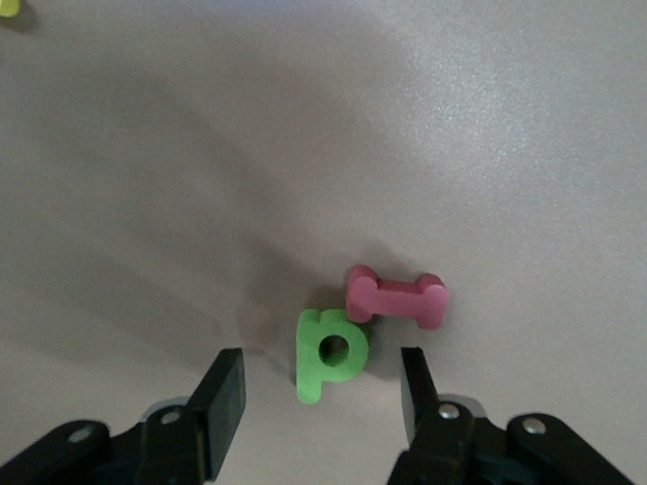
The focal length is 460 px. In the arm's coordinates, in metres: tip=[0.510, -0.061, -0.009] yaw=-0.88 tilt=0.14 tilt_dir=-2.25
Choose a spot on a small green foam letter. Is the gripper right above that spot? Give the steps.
Small green foam letter: pixel (330, 356)
Spot straight below the gripper: (321, 369)
Offset right in the picture ≈ 0.003 m
Offset up in the picture ≈ 0.008 m
Picture right, in the arm's axes = (cos(yaw), sin(yaw)) = (cos(-0.88), sin(-0.88)) = (0.637, -0.771)
Picture up, in the arm's axes = (-sin(yaw), cos(yaw)) = (0.771, 0.637)
Move = offset right × picture right + offset up × picture up = 0.003 × (0.637, -0.771) + 0.008 × (0.771, 0.637) = (0.008, 0.003) m
New position = tip + move = (0.510, -0.061) + (0.008, 0.003) = (0.518, -0.058) m
Length of the move = √(0.008² + 0.003²) = 0.009 m
Lined up (within 0.02 m)? 0.009 < 0.02, so yes
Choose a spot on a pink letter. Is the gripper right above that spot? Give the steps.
Pink letter: pixel (397, 296)
Spot straight below the gripper: (321, 369)
Offset right in the picture ≈ 0.025 m
Offset up in the picture ≈ 0.032 m
Picture right, in the arm's axes = (cos(yaw), sin(yaw)) = (cos(-0.88), sin(-0.88)) = (0.637, -0.771)
Picture up, in the arm's axes = (-sin(yaw), cos(yaw)) = (0.771, 0.637)
Move = offset right × picture right + offset up × picture up = 0.025 × (0.637, -0.771) + 0.032 × (0.771, 0.637) = (0.041, 0.001) m
New position = tip + move = (0.510, -0.061) + (0.041, 0.001) = (0.551, -0.060) m
Length of the move = √(0.041² + 0.001²) = 0.041 m
Lined up (within 0.02 m)? 0.041 ≥ 0.02, so no
